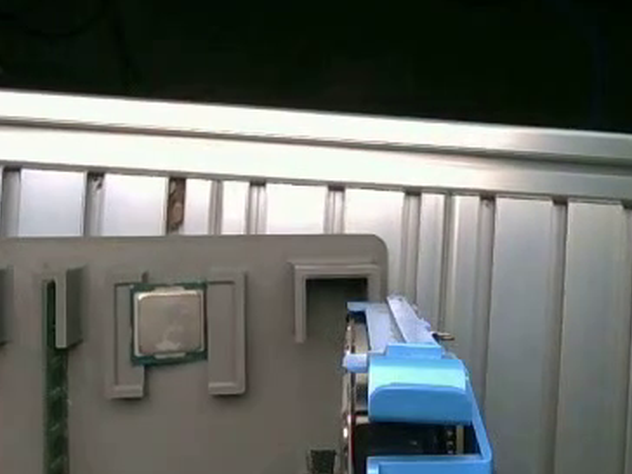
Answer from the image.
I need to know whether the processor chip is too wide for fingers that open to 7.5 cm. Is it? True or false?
False.
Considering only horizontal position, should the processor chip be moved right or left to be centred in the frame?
Right.
